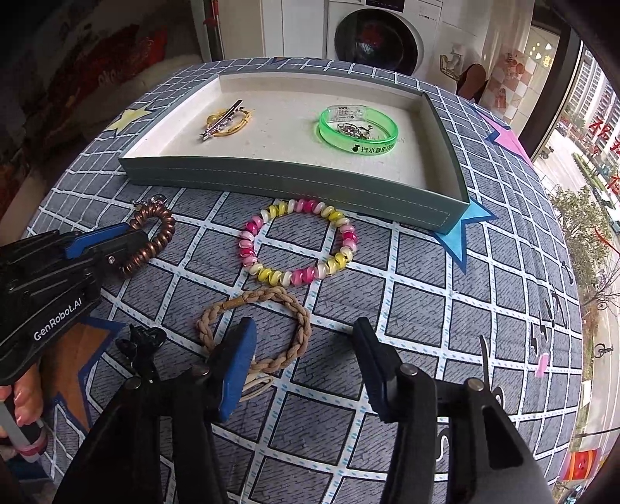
[request] Answer this for the image: the point at (240,155) closer to the camera than the point at (291,450)?
[reply] No.
[request] Tell me the distance from the viewpoint to the point at (276,218). Use metres.
[reply] Close to 0.161 m.
[request] Less than 0.061 m between the lens and the point at (150,158)?
[reply] No.
[request] Can you tell if the point at (402,147) is closer to the camera than the point at (379,305)?
[reply] No.
